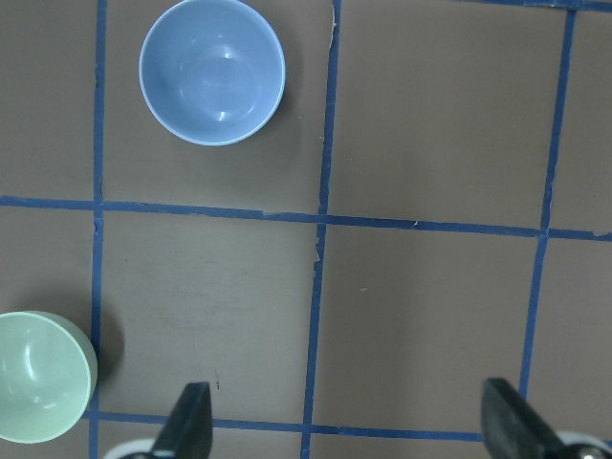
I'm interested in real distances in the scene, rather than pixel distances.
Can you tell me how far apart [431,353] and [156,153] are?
0.370 metres

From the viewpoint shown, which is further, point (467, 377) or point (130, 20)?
point (467, 377)

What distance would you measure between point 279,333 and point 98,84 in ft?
1.070

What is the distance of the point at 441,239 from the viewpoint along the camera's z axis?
481mm

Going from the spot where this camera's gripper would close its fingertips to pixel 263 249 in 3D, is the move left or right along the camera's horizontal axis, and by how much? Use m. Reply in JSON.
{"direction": "left", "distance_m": 0.061}

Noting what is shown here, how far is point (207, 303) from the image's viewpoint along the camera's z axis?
0.486 meters

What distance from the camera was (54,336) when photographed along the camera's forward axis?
47.4 cm

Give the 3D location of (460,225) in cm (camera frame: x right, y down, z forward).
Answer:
(16.4, -0.7, 47.9)

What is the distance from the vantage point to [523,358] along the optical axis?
0.495m

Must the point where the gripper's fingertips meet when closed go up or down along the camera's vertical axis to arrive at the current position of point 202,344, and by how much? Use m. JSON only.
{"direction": "down", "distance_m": 0.068}

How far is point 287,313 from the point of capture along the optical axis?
487 mm

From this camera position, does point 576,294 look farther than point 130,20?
Yes

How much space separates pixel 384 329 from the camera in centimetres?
49.0

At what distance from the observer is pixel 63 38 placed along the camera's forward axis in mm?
457

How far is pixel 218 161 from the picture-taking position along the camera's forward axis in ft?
1.542

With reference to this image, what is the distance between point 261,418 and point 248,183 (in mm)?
264

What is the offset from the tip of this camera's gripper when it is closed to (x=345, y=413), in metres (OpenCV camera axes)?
(0.029, 0.148, 0.340)

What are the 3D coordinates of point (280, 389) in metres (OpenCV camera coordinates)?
(-0.031, 0.177, 0.496)

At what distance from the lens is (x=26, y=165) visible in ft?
1.540

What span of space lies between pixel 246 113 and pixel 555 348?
0.425m

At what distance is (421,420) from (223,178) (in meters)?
0.349

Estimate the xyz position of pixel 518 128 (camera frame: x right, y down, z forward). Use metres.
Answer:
(0.223, -0.109, 0.469)

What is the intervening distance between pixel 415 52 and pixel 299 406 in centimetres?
40.4

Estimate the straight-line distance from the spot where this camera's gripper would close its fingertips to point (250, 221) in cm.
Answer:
33.2

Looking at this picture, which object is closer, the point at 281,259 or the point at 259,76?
the point at 259,76
